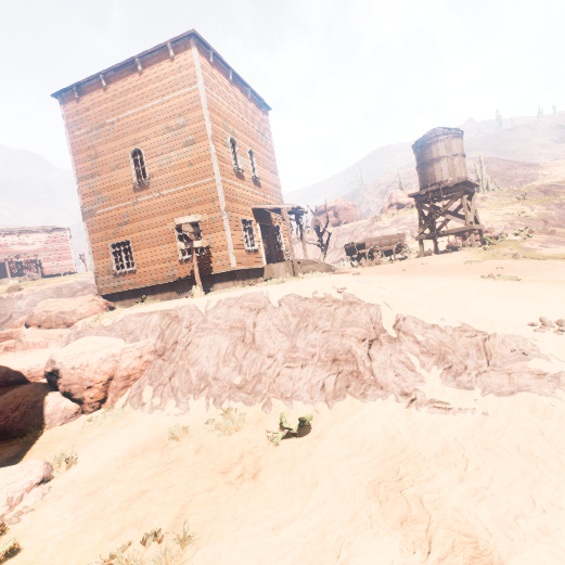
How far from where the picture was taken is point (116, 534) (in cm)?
411

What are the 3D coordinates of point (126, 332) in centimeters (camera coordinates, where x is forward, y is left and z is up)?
(1078, 471, -152)

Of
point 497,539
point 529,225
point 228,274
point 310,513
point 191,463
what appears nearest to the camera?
point 497,539

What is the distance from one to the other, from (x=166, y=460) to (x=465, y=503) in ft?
14.6

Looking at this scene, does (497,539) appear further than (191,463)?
No

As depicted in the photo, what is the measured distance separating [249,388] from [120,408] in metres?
3.52

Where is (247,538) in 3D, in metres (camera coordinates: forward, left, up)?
(3.59, 0.36, -2.67)

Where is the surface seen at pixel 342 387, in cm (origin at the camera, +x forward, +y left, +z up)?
(639, -113, -197)

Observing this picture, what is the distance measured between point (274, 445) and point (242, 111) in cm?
1816

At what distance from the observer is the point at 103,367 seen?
890 cm

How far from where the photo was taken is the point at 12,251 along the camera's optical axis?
47344mm

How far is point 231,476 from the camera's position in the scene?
15.8ft

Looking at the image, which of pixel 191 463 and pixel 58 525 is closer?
pixel 58 525

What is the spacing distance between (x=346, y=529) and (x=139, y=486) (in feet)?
10.4

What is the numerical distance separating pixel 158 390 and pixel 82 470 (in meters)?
2.67

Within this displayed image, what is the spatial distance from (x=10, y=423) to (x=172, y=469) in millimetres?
5509

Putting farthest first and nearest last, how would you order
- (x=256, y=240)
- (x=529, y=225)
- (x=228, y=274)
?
(x=529, y=225) > (x=256, y=240) > (x=228, y=274)

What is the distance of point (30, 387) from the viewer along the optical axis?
942 cm

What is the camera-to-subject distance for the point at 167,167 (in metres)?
16.4

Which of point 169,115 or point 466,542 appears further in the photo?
point 169,115

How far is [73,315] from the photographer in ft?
42.7

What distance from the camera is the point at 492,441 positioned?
14.3 feet

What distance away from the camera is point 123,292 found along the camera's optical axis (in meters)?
18.1
